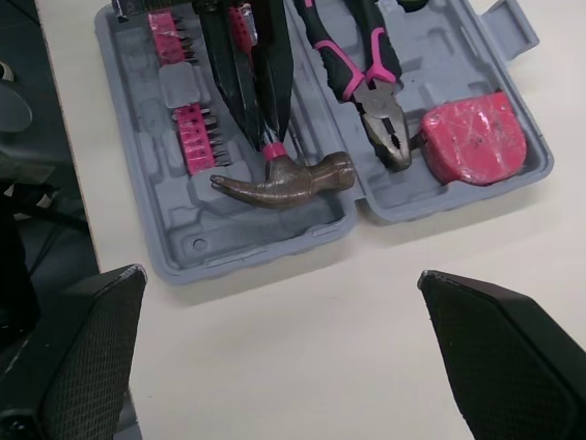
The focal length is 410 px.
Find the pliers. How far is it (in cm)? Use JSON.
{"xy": [370, 88], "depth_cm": 26.2}
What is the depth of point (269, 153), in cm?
21.3
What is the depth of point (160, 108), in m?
0.259
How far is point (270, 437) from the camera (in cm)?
21.7
